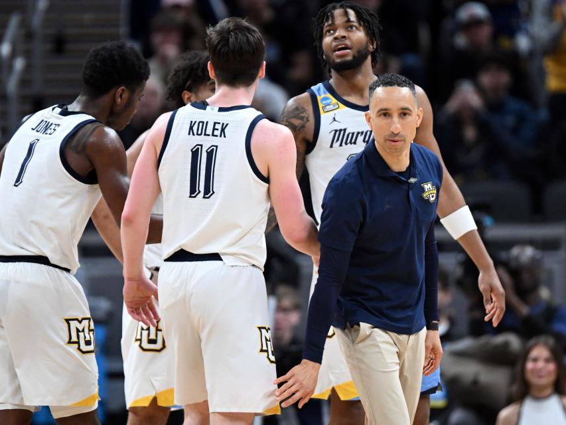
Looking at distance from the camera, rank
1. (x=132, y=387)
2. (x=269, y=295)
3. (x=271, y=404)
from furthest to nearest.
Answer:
(x=269, y=295) → (x=132, y=387) → (x=271, y=404)

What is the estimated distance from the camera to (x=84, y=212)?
420 inches

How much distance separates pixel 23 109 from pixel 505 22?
687 centimetres

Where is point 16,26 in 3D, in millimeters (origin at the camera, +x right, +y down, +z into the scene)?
(-3013, -2095, 23489)

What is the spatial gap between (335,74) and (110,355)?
896cm

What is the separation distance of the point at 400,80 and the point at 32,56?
16.2 m

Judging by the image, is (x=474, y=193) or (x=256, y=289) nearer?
(x=256, y=289)

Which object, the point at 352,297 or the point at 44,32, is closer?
the point at 352,297

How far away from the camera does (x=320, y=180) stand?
11.4 m

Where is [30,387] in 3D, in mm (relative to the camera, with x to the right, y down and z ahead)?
(-1244, 863, 10261)

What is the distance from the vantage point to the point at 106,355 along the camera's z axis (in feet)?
65.3

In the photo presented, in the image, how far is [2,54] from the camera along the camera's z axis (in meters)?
21.9

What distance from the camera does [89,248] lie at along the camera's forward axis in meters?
21.6

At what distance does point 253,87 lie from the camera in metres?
9.84

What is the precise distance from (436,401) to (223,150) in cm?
909

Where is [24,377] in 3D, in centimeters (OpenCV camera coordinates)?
(-128, 81, 1027)

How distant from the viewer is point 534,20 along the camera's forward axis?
25.4 metres

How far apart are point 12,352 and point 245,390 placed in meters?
1.55

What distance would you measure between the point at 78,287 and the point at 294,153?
1.67 meters

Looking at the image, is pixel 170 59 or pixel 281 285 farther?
pixel 170 59

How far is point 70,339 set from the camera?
10410 millimetres

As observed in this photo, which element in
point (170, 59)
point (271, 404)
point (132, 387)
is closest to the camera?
point (271, 404)

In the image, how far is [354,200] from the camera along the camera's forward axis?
9.19 metres
